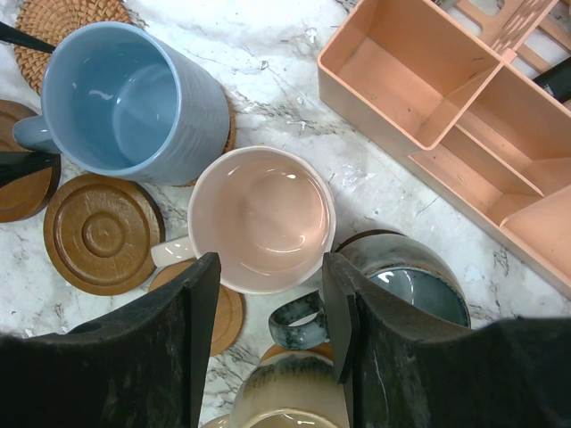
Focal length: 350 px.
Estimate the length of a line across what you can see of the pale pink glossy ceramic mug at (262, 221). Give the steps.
True span: about 8.7 cm
Edges: (190, 199), (331, 243)
Span in the image = sqrt((331 - 190)^2 + (243 - 199)^2) = 148 px
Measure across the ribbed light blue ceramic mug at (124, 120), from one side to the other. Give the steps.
True span: about 8.6 cm
Edges: (105, 174), (155, 38)
Span in the image = sqrt((155 - 105)^2 + (174 - 38)^2) = 145 px
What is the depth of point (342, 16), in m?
0.278
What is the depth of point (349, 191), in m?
0.291
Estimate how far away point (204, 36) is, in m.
0.289
